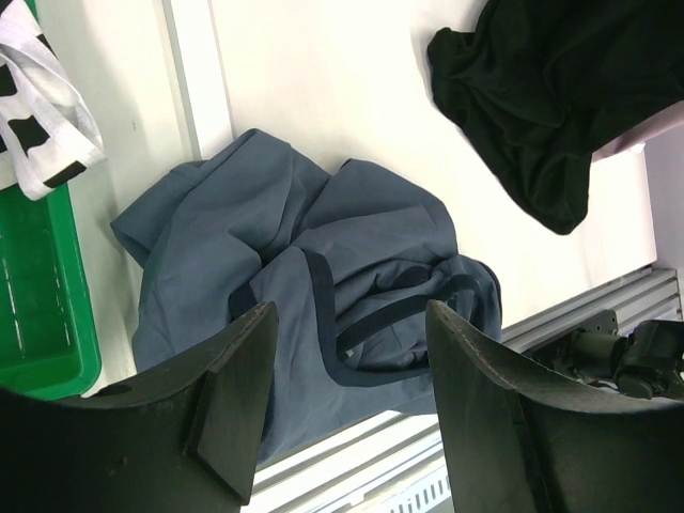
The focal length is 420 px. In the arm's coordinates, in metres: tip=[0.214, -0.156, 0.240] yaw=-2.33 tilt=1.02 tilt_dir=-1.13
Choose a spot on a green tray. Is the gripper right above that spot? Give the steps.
Green tray: pixel (48, 339)
Spot straight below the gripper: (239, 296)
Offset right in the picture ~ -0.116 m
Offset up in the picture ~ -0.030 m
Picture right, in the arm's axes = (cos(yaw), sin(yaw)) = (cos(-2.33), sin(-2.33)) = (-0.688, -0.725)
Picture up, in the arm's axes = (-sin(yaw), cos(yaw)) = (0.725, -0.688)
Move = offset right * picture right + offset up * picture up = -0.116 * (-0.688, -0.725) + (-0.030) * (0.725, -0.688) = (0.058, 0.105) m
Goal = tip + move = (0.214, -0.156) + (0.058, 0.105) = (0.272, -0.051) m
Length of the move = sqrt(0.058**2 + 0.105**2) = 0.120 m
Lined up (within 0.02 m)? 0.120 >= 0.02, so no
